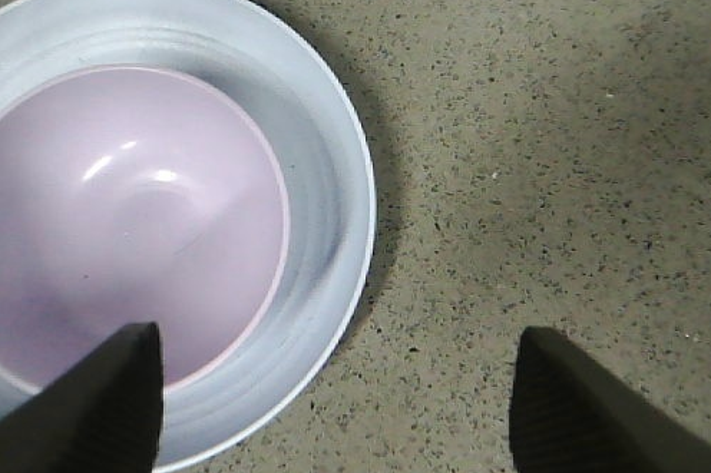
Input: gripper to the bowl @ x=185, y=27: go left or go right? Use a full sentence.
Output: To bring the tool in line with the bowl @ x=185, y=27, nudge it left.
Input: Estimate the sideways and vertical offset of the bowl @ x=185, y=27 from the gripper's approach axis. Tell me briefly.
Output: It's 2.9 inches left and 0.9 inches up.
